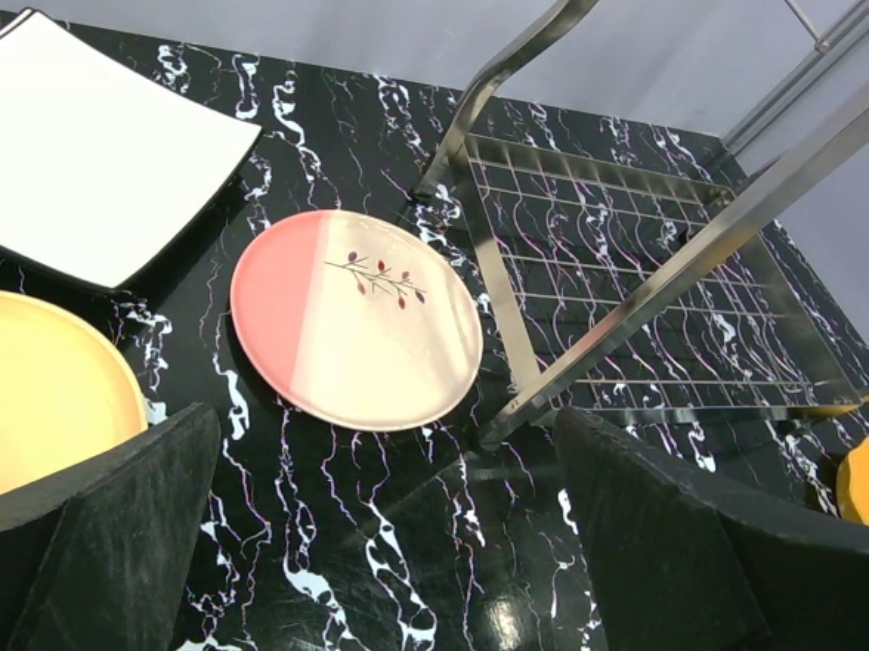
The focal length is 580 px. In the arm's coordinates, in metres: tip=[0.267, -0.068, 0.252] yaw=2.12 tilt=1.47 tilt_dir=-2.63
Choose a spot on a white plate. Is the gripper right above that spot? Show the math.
White plate: pixel (65, 161)
Going straight down, the gripper lands at: (249, 593)
Gap right in the image ≈ -0.183 m
Gap up in the image ≈ 0.278 m
Image right, in the arm's axes = (cos(yaw), sin(yaw)) = (cos(2.12), sin(2.12)) = (-0.522, 0.853)
Image up, in the arm's axes = (-sin(yaw), cos(yaw)) = (-0.853, -0.522)
Move = gap right * image right + gap up * image up = -0.183 * (-0.522, 0.853) + 0.278 * (-0.853, -0.522) = (-0.142, -0.301) m
New position = tip + move = (0.267, -0.068) + (-0.142, -0.301) = (0.125, -0.369) m
Distance to move = sqrt((-0.142)^2 + (-0.301)^2) = 0.333 m
Lined up (within 0.02 m)? 0.333 >= 0.02, so no
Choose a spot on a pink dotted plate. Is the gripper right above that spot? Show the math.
Pink dotted plate: pixel (355, 318)
Going straight down, the gripper lands at: (249, 593)
Gap right in the image ≈ 0.051 m
Gap up in the image ≈ 0.209 m
Image right, in the arm's axes = (cos(yaw), sin(yaw)) = (cos(2.12), sin(2.12)) = (-0.522, 0.853)
Image up, in the arm's axes = (-sin(yaw), cos(yaw)) = (-0.853, -0.522)
Move = gap right * image right + gap up * image up = 0.051 * (-0.522, 0.853) + 0.209 * (-0.853, -0.522) = (-0.205, -0.066) m
New position = tip + move = (0.267, -0.068) + (-0.205, -0.066) = (0.062, -0.134) m
Distance to move = sqrt((-0.205)^2 + (-0.066)^2) = 0.215 m
Lined up (within 0.02 m)? 0.215 >= 0.02, so no
